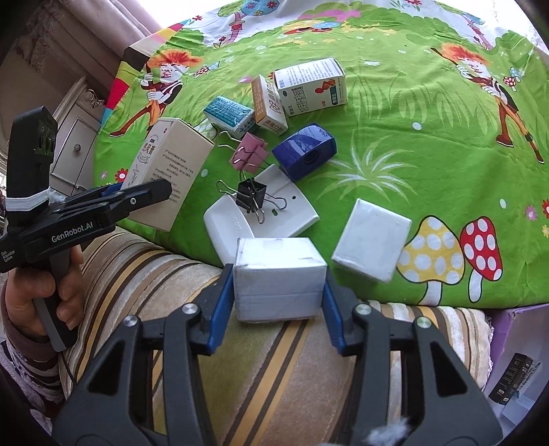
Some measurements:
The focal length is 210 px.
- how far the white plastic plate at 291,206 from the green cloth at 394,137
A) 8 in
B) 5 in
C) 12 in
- B)
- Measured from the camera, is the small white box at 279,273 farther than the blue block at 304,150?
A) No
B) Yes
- A)
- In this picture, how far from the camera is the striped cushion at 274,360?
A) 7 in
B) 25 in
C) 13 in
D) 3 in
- D)
